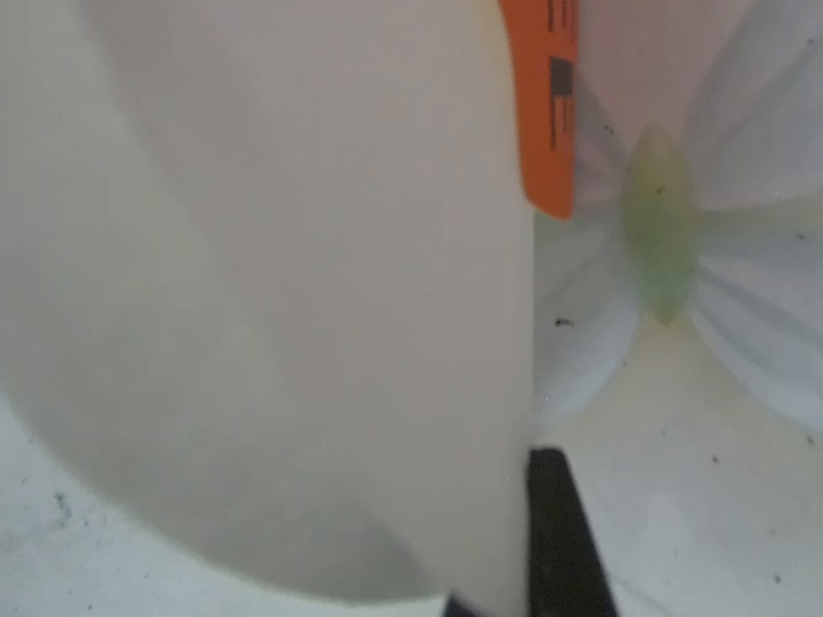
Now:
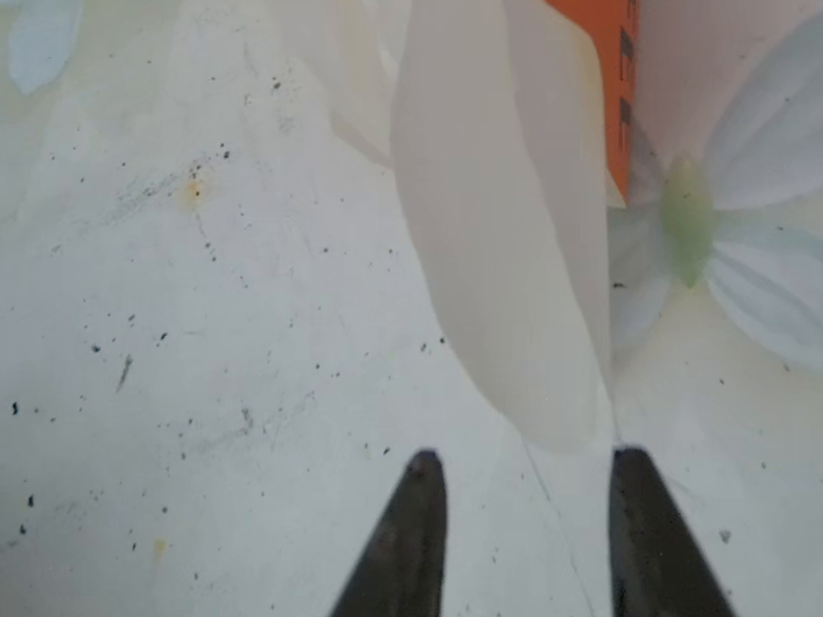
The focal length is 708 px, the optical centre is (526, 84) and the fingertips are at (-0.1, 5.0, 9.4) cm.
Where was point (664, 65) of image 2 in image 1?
out of view
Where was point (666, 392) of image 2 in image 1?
[635, 473]
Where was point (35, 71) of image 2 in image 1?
out of view
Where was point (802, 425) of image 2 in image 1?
out of view
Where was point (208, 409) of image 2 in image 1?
[11, 493]
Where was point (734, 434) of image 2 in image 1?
[733, 533]
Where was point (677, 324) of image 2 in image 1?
[648, 377]
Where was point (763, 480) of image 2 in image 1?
[777, 598]
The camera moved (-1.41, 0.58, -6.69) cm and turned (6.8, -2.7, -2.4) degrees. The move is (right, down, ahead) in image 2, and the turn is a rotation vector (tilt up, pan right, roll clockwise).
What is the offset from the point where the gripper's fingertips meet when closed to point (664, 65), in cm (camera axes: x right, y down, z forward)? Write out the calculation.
Match in image 1: out of view, so can't triangulate
Depth by eye ≈ 19.7 cm
Right of the camera = (x − centre x) × depth ÷ focal length = (664 − 526) × 19.7 ÷ 708 = 3.8 cm
Down from the camera = (y − centre y) × depth ÷ focal length = (65 − 84) × 19.7 ÷ 708 = -0.5 cm
From the fingertips = (right, down, depth) − fingertips = (3.8, -0.5, 19.7) − (-0.1, 5.0, 9.4) = (3.9, -5.5, 10.3) cm
Between the fingers? no
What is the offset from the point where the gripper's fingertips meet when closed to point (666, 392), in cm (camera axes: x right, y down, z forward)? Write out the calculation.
Match in image 1: (635, 473)
Lens distortion: small
Without the rotation = (635, 473) rotated by (-6.8, 2.7, 2.4) degrees = (660, 600)
Disparity in y = 600 − 392 = 208 px
Pixels from centre = 600 − 84 = 516 px
Depth = (focal length × move down − pixels from centre × move ahead) ÷ disparity = (708 × 0.58 − 516 × (-6.69)) ÷ 208 = (410.64 − (-3452.04)) ÷ 208 = 3862.68 ÷ 208 = 18.6 cm
Right of the camera ≈ 3.7 cm
Down from the camera ≈ 7.5 cm
From the fingertips = (right, down, depth) − fingertips = (3.7, 7.5, 18.6) − (-0.1, 5.0, 9.4) = (3.8, 2.5, 9.2) cm
Between the fingers? no
